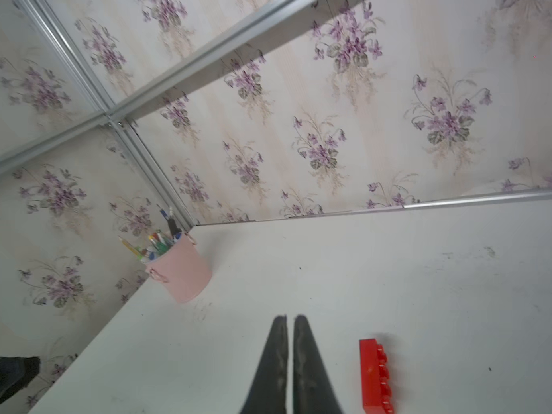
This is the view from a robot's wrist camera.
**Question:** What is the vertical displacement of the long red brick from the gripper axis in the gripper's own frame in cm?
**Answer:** 21.0 down

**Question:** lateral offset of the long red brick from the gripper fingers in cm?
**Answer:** 9.5 right

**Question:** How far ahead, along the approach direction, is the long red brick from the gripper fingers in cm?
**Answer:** 10.1

